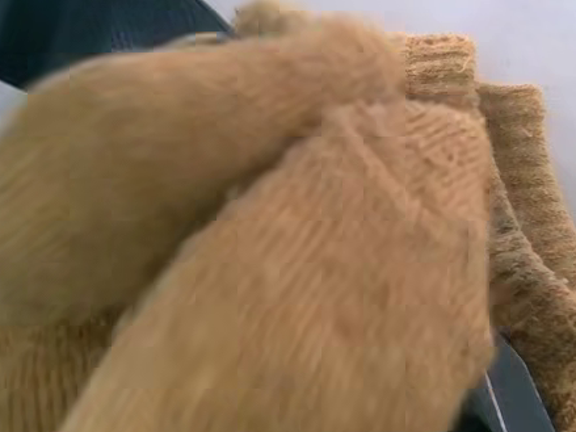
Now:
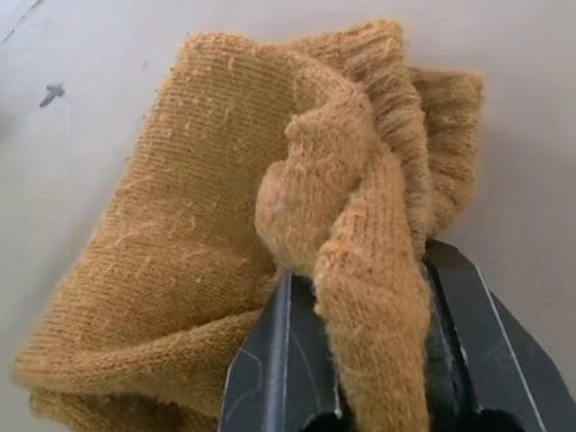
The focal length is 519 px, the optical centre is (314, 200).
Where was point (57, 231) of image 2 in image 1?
hidden
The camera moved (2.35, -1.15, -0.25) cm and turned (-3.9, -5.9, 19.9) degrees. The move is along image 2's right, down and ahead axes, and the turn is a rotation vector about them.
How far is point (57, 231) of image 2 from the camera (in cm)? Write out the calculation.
Match in image 1: hidden, so can't triangulate
Depth by eye ≈ 12.5 cm
